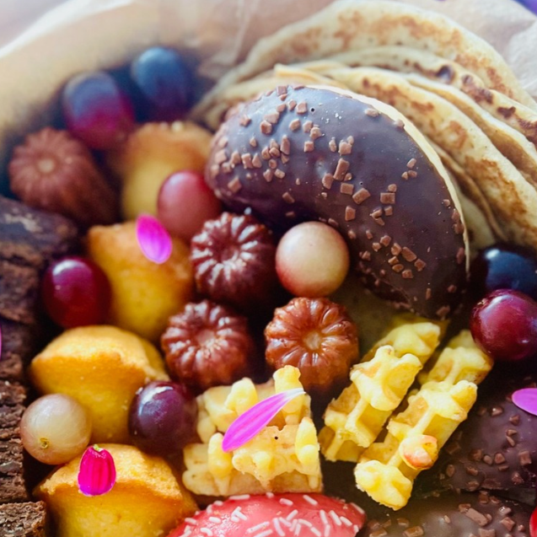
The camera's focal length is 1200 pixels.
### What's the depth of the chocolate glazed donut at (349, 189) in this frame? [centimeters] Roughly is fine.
Approximately 36 centimeters

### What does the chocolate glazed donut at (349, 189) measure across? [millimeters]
Approximately 50 millimeters

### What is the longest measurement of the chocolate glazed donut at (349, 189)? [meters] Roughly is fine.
Approximately 0.09 meters

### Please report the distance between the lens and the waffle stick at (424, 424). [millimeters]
Approximately 357 millimeters

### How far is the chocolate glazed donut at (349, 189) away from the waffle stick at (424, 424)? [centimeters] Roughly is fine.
Approximately 7 centimeters

